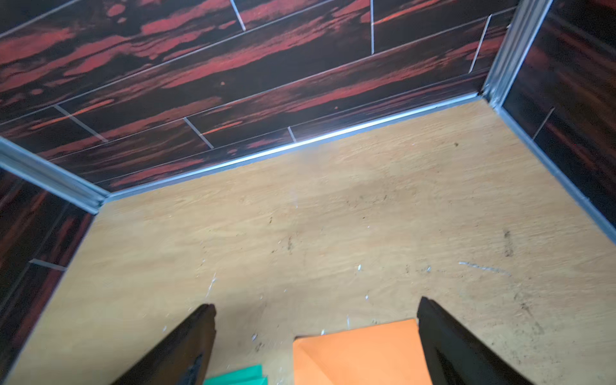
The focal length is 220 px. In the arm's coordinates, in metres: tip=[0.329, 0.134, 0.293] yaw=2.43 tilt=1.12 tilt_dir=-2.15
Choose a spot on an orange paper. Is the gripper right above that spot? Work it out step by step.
Orange paper: pixel (359, 353)
Spot straight below the gripper: (363, 349)
Gap right in the picture ≈ -0.005 m
Gap up in the picture ≈ -0.005 m
Picture right, in the arm's axes = (cos(yaw), sin(yaw)) = (cos(2.43), sin(2.43)) = (-0.757, 0.653)
Picture up, in the arm's axes = (-sin(yaw), cos(yaw)) = (-0.653, -0.757)
Move = gap right · picture right + gap up · picture up = -0.005 · (-0.757, 0.653) + (-0.005) · (-0.653, -0.757) = (0.007, 0.001) m
New position = tip + move = (0.329, 0.134) + (0.007, 0.001) = (0.336, 0.135) m
Length of the move = √(0.007² + 0.001²) = 0.007 m
Lined up (within 0.02 m)? 0.007 < 0.02, so yes
